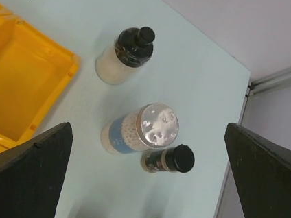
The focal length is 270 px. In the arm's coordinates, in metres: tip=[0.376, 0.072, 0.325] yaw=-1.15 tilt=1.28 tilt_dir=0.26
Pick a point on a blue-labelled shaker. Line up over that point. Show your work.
Blue-labelled shaker: at (123, 136)
Spot straight below the gripper: (52, 169)
Offset right in the picture ≈ 0.075 m
Offset up in the picture ≈ 0.041 m
Picture right, in the arm's axes = (cos(yaw), sin(yaw)) = (cos(-1.15), sin(-1.15)) = (0.408, -0.913)
Picture up, in the arm's axes = (-sin(yaw), cos(yaw)) = (0.913, 0.408)
Move = offset right · picture right + offset up · picture up = 0.075 · (0.408, -0.913) + 0.041 · (0.913, 0.408) = (0.068, -0.052) m
Target = tip + move = (0.376, 0.072) + (0.068, -0.052) = (0.444, 0.020) m
Distance to move = √(0.068² + (-0.052)²) = 0.086 m
Lined up to begin with (within 0.02 m)? 0.086 ≥ 0.02, so no
